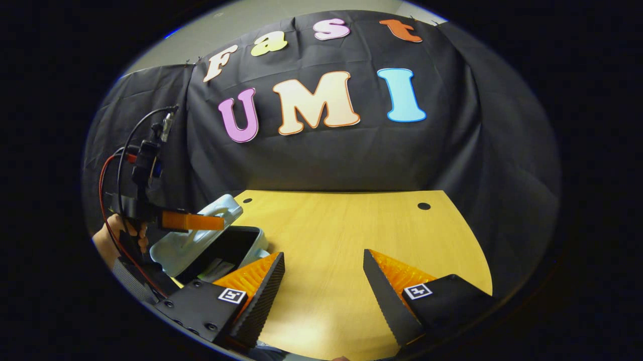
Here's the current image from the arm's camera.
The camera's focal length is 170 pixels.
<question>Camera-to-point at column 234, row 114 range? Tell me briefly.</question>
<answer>Around 27.7 inches.</answer>
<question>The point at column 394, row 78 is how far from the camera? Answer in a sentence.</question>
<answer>I'd say 20.1 inches.</answer>
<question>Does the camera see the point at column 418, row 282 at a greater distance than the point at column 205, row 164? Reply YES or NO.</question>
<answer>NO</answer>
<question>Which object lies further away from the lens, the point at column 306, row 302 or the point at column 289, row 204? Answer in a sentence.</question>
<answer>The point at column 289, row 204 sits farther back.</answer>
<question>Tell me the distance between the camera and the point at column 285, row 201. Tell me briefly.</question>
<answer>Close to 29.8 inches.</answer>
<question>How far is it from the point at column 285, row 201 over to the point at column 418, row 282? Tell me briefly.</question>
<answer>Around 28.5 inches, point to point.</answer>
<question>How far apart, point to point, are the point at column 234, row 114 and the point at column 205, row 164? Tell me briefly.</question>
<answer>~18.0 inches</answer>
